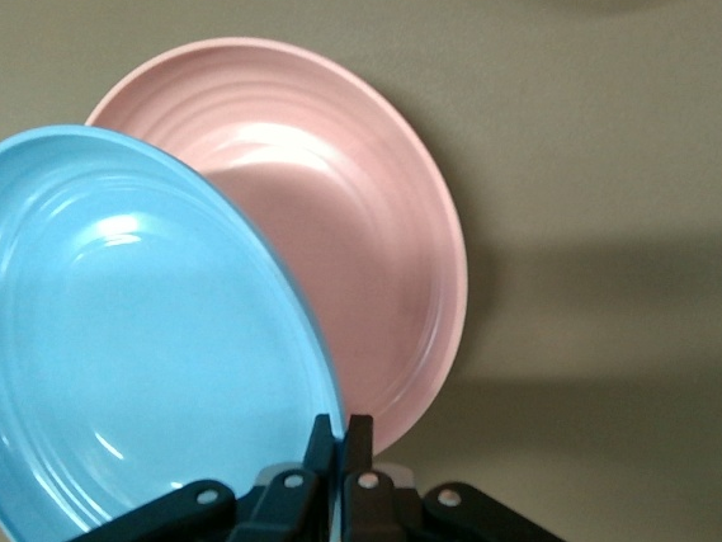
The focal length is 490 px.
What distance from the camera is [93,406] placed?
18.5cm

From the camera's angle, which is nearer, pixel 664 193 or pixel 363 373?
pixel 664 193

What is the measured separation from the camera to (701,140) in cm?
18.6

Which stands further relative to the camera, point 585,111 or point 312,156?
point 312,156

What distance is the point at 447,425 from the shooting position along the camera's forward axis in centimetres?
23.4

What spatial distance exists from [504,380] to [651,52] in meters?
0.149

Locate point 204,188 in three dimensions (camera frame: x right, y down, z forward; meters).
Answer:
(-0.043, -0.023, 0.136)

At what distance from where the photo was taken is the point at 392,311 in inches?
8.74

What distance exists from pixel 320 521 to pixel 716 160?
0.193m

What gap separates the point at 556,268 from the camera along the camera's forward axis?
0.685 ft

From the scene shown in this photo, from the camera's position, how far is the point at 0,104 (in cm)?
28.2

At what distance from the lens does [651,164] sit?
0.631ft

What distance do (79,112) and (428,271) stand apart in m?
0.209

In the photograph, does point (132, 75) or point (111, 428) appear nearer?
point (111, 428)

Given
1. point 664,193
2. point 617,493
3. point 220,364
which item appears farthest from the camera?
point 617,493

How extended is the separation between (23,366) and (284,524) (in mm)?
141

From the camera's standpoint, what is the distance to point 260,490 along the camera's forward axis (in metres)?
0.123

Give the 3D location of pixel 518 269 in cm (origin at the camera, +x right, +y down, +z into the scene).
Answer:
(6.9, -0.1, 21.3)

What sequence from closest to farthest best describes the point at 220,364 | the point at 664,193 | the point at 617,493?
the point at 220,364 < the point at 664,193 < the point at 617,493

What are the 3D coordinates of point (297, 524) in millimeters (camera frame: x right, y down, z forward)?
(-13, 51, 99)

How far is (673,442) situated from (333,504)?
0.527ft

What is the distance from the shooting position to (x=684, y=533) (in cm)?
21.0

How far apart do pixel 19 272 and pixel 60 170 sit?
46 mm
